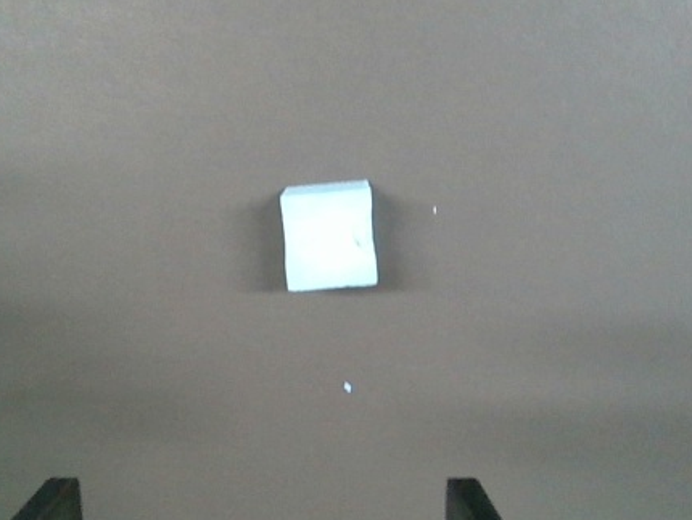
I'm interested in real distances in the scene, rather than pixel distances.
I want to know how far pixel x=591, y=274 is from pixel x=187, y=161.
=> 0.303 m
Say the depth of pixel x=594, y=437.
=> 0.494 m
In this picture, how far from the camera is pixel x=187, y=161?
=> 0.440 m
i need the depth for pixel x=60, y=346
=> 0.463 m
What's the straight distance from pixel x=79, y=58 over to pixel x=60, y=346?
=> 0.215 m
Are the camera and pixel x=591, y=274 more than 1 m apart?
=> no
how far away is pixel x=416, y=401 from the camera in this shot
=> 0.483 m
